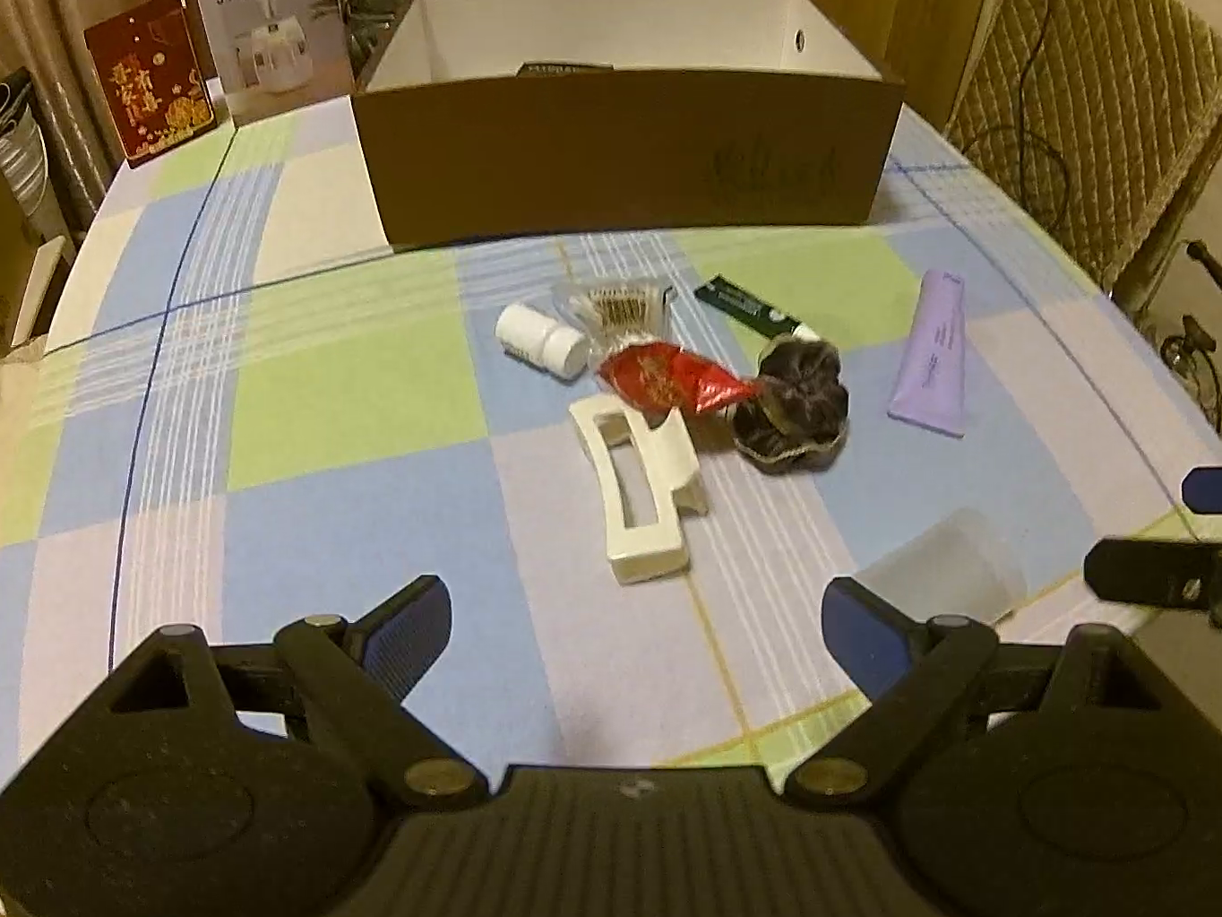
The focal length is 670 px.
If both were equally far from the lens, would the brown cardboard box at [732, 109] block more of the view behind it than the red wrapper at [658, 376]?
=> yes
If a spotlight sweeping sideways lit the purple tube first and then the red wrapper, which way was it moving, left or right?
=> left
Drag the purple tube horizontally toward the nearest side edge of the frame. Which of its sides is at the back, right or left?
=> left
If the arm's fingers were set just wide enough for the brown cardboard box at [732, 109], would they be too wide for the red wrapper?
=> yes
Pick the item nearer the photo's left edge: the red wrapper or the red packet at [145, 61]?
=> the red packet
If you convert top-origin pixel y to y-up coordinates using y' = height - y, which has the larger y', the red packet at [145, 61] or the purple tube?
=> the red packet
